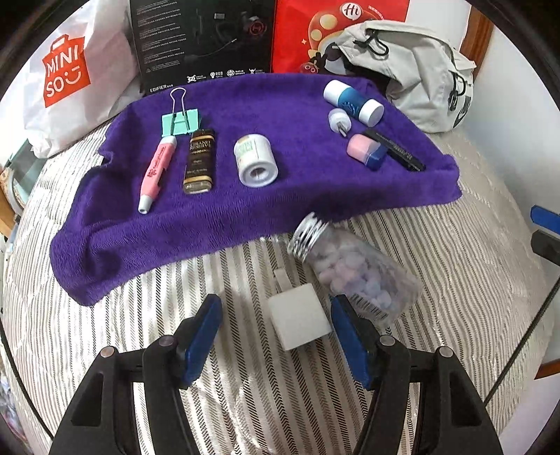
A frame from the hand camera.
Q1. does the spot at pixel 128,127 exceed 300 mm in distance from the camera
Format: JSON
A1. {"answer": false}

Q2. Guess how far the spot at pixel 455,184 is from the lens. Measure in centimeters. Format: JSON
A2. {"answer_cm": 16.3}

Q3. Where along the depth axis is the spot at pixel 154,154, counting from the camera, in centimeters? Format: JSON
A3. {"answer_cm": 17.4}

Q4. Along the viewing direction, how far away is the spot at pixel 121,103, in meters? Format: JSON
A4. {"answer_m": 0.215}

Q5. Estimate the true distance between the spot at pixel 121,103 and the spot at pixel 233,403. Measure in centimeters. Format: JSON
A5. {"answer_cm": 39.6}

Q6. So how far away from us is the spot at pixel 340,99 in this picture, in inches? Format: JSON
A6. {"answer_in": 8.4}

